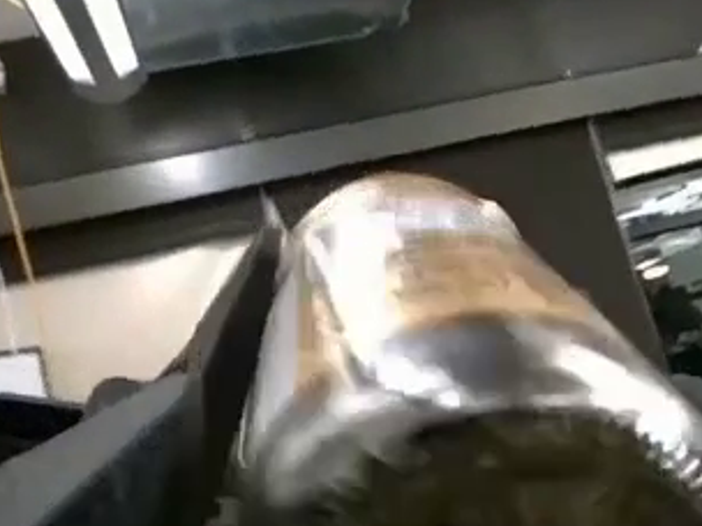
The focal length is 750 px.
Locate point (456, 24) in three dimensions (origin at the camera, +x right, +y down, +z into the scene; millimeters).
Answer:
(527, -1193, 3747)

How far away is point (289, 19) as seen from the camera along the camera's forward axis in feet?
11.51

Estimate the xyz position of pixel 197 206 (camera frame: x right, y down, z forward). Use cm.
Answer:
(-74.0, -27.2, 363.5)

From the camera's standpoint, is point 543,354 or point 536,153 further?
point 536,153

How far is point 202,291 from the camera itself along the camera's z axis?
11.785 feet

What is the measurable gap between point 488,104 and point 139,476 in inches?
147.33

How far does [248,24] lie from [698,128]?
7.372 ft

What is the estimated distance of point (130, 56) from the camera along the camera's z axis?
3312 millimetres

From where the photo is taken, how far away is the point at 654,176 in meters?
3.62

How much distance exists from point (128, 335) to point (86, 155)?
0.87 m

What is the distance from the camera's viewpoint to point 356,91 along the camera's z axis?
366.4cm

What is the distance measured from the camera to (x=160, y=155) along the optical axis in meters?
3.57

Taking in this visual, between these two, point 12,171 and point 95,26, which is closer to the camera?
point 95,26

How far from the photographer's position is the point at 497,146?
11.971ft

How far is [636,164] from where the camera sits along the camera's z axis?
11.932ft

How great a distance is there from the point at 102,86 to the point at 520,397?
3.66 m

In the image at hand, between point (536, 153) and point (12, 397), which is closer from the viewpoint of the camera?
point (12, 397)

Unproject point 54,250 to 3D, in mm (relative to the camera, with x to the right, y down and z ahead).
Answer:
(-1399, -59, 3547)

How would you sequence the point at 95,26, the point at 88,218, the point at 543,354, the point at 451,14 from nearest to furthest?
the point at 543,354
the point at 95,26
the point at 88,218
the point at 451,14

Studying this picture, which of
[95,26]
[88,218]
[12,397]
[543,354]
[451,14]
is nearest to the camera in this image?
[543,354]

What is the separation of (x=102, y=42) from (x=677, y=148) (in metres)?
2.72

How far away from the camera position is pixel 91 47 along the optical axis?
316.4 cm

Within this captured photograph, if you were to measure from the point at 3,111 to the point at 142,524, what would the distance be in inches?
153.31
